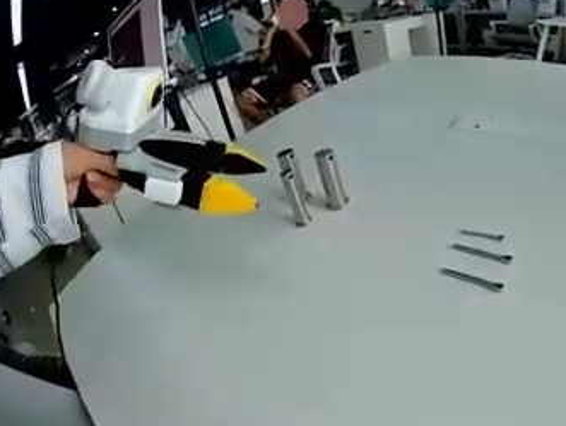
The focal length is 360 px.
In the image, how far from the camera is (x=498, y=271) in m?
0.24

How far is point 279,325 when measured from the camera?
11.05 inches

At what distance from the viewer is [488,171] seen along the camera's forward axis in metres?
0.36

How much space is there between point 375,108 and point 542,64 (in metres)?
0.55

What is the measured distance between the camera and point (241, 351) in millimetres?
272

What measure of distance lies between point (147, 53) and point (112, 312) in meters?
0.59

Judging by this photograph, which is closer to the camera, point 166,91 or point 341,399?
point 341,399

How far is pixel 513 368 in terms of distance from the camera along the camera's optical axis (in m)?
0.17

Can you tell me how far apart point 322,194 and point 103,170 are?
9.98 inches

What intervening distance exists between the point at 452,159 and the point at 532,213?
146 mm

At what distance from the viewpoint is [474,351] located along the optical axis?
0.632 ft

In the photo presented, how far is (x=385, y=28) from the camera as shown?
3187mm

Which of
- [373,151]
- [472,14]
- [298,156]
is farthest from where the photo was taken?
[472,14]

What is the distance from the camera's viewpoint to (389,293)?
264mm

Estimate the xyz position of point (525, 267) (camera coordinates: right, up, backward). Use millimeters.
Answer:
(185, -37, -230)

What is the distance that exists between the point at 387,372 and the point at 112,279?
1.371 ft

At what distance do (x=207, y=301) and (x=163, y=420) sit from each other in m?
0.12

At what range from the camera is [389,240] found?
1.040 feet

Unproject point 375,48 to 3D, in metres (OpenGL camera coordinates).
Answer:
(0.804, 1.711, -3.376)

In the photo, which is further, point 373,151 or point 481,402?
point 373,151

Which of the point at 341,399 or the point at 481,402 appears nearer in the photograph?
the point at 481,402

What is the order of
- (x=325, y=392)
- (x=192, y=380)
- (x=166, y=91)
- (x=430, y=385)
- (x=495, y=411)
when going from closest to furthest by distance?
(x=495, y=411)
(x=430, y=385)
(x=325, y=392)
(x=192, y=380)
(x=166, y=91)

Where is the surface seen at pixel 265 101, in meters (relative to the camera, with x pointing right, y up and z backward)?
(-0.156, 0.769, -2.455)
